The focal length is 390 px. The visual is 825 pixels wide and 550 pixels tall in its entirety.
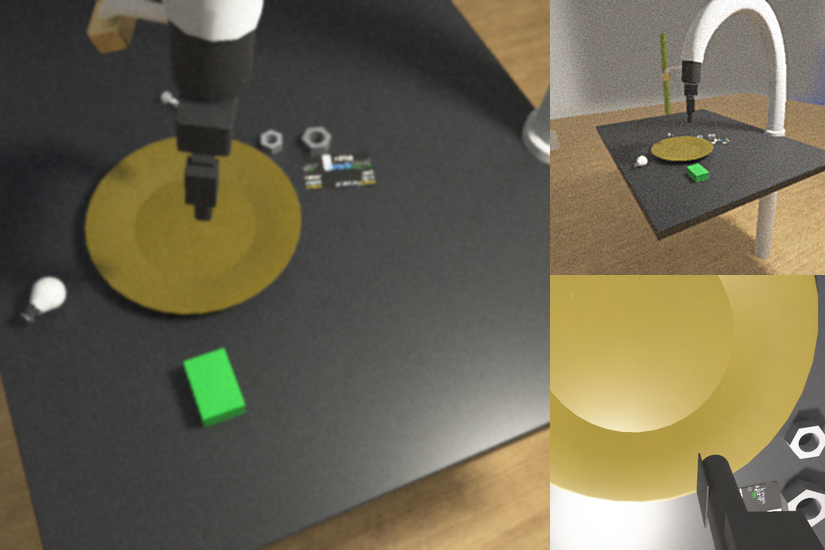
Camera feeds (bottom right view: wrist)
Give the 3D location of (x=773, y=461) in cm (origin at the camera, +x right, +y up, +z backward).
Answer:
(7.0, -4.0, -33.0)

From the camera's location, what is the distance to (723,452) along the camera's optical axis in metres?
0.304

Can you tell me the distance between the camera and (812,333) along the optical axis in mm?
278

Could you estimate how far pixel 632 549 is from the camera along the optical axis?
34.3 cm

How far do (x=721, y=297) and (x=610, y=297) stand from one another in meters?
0.077

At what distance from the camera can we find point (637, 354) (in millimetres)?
284

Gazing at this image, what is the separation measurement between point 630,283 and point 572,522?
0.661ft

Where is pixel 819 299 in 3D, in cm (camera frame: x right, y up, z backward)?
(9.4, 8.1, -29.2)

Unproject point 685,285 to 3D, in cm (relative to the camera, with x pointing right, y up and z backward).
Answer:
(-0.1, 8.8, -27.2)

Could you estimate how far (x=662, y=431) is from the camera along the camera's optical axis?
0.305 m

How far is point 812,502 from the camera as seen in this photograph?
1.135 ft

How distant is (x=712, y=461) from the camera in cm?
14.7

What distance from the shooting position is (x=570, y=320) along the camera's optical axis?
0.270 m

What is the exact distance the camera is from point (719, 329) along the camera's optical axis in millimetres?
285
